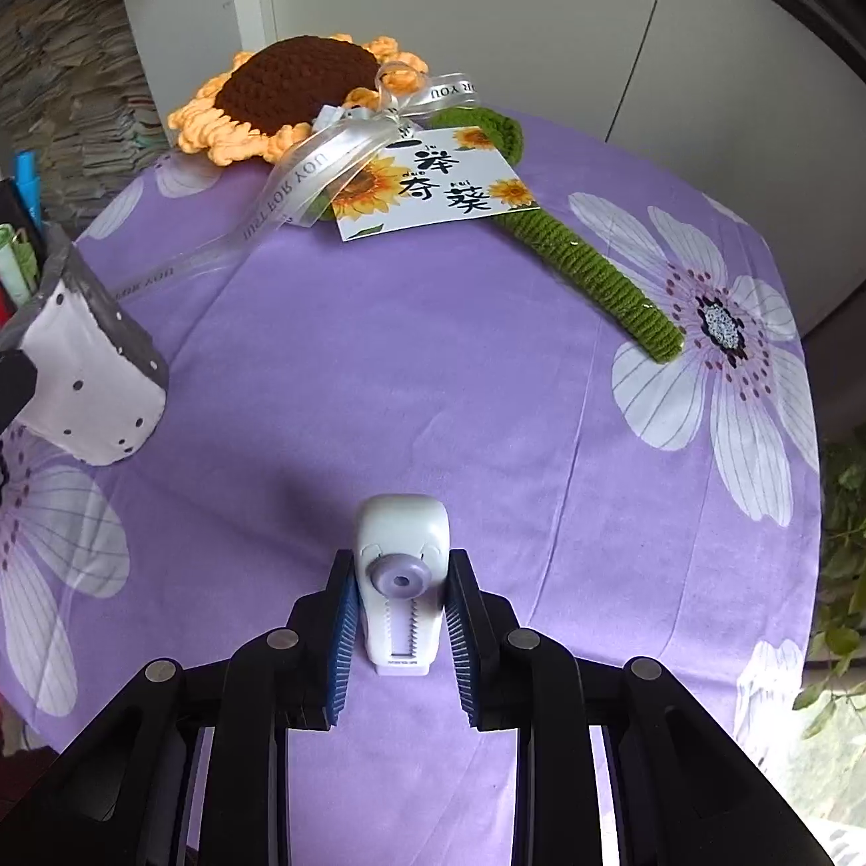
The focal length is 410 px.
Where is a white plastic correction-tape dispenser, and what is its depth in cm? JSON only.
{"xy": [402, 533], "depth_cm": 10.9}
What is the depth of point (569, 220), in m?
0.225
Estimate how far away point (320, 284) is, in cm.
19.8
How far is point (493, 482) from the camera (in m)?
0.167
